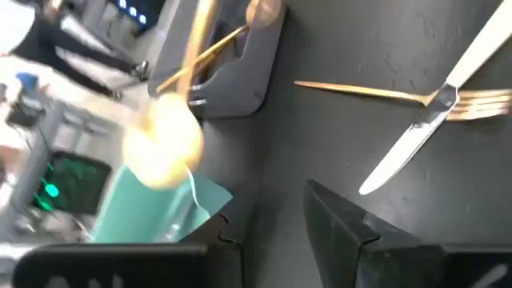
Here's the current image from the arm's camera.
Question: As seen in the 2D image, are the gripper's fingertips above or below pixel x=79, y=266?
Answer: above

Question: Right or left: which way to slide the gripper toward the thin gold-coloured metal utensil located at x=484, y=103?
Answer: right

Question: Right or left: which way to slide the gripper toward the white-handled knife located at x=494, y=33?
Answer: right

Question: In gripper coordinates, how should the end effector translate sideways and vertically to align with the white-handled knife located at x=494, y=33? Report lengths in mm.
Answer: right by 160 millimeters, up by 69 millimeters

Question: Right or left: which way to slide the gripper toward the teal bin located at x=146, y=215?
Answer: left

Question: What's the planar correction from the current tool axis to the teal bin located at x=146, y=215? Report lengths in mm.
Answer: left by 149 millimeters, down by 134 millimeters

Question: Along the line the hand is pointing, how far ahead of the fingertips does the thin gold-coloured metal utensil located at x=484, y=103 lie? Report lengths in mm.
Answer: about 86 millimeters

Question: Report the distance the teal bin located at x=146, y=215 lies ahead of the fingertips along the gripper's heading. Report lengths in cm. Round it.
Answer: about 17 centimeters

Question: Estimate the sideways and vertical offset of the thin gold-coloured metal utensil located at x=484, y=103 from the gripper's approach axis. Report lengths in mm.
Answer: right by 151 millimeters, up by 22 millimeters

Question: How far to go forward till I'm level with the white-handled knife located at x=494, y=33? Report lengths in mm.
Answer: about 107 millimeters

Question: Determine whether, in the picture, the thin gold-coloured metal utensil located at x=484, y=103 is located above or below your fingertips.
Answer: above

